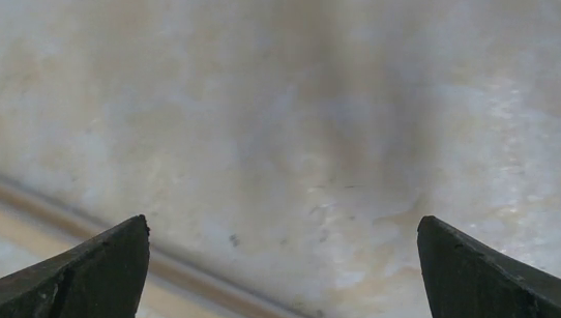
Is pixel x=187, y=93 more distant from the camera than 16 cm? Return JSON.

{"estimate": true}

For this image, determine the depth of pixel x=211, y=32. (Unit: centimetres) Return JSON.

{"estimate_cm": 20.7}

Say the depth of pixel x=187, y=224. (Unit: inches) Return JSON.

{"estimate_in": 9.1}

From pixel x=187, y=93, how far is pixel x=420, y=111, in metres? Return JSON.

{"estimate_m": 0.108}

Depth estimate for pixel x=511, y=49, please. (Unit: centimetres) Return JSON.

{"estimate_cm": 17.8}

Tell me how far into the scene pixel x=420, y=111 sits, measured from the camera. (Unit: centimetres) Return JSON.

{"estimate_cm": 19.1}

